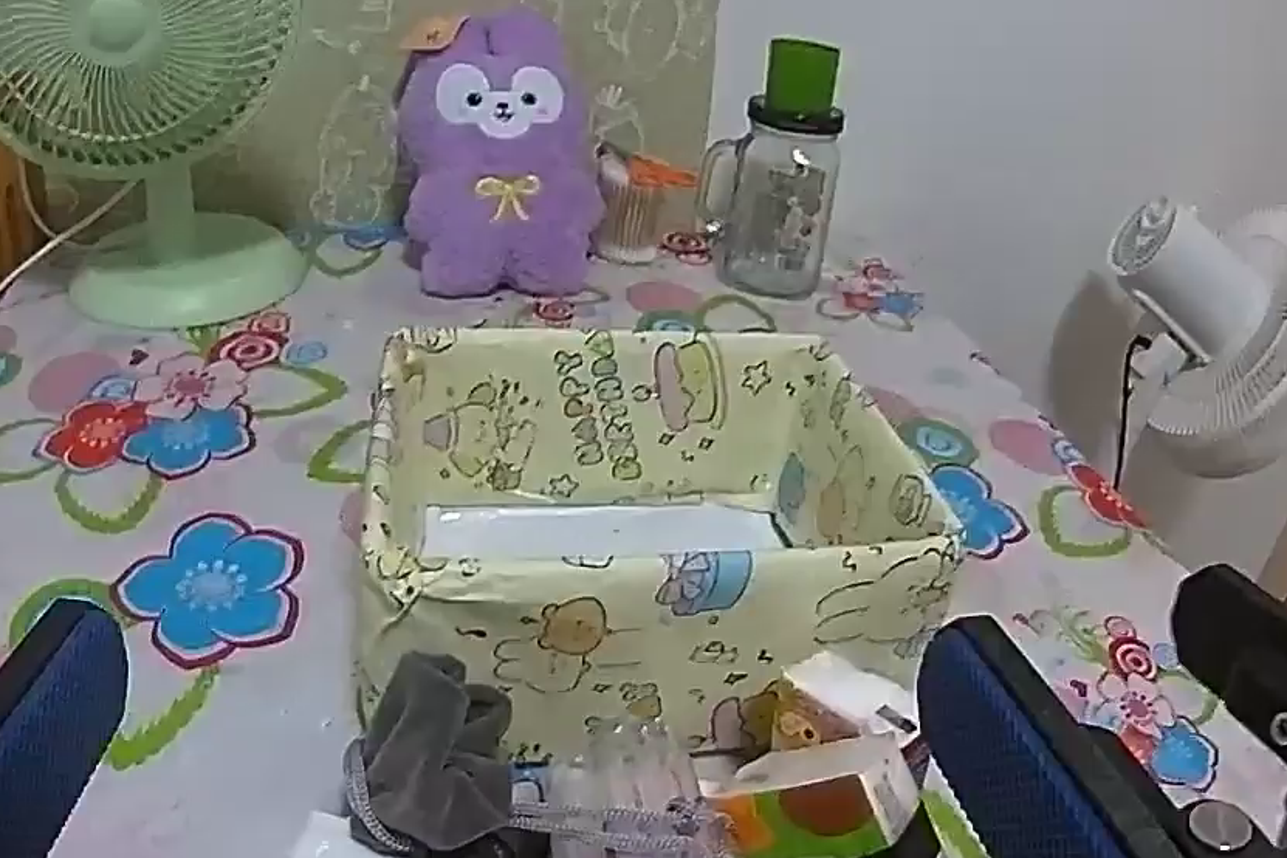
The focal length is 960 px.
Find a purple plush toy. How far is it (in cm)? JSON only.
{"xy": [504, 200], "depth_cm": 64.9}
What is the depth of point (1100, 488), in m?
0.484
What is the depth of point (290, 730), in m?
0.324
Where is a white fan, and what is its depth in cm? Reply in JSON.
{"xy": [1261, 312], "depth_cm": 69.6}
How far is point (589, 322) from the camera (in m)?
0.644
